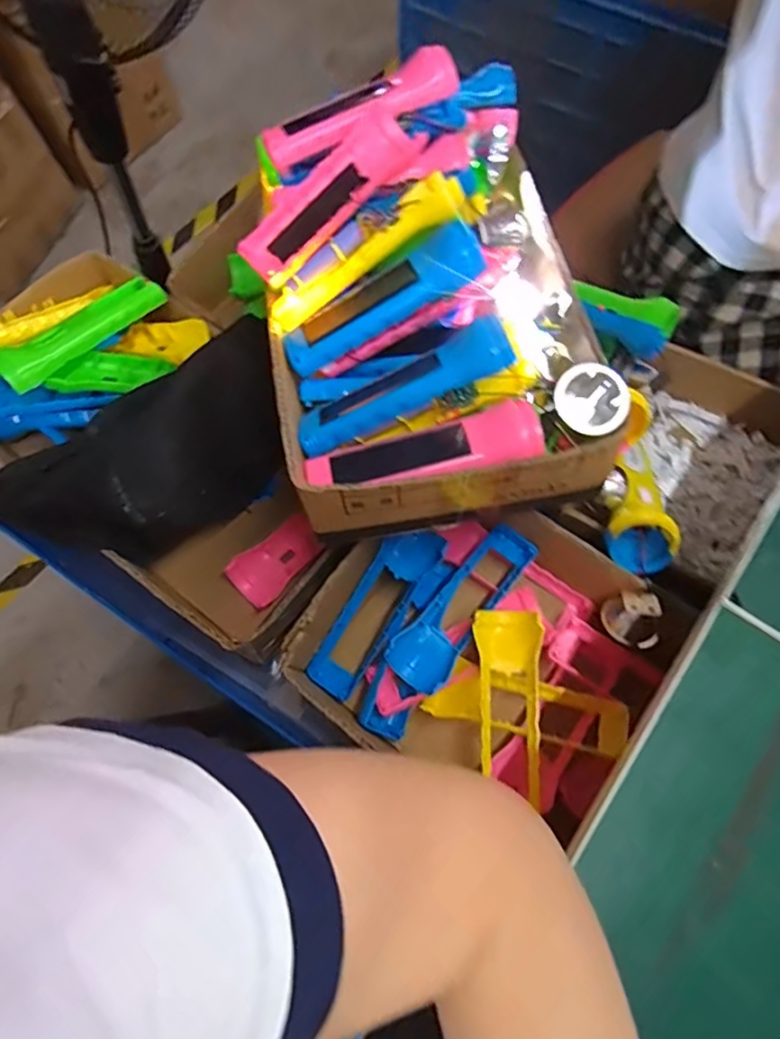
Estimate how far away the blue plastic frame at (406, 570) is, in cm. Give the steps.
Edges: (427, 530), (322, 690)
Physical size ≈ 16.0 cm
Size in the image = √((427 - 322)² + (690 - 530)²) = 191 px
Focal length ≈ 580 px
Distance = focal length · physical size / size in the image = 580 · 16.0 / 191 = 48.6 cm
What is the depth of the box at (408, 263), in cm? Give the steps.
Edges: (414, 53), (577, 496)
Physical size ≈ 34.8 cm
Size in the image = √((577 - 414)² + (496 - 53)²) = 472 px
Distance = focal length · physical size / size in the image = 580 · 34.8 / 472 = 42.8 cm
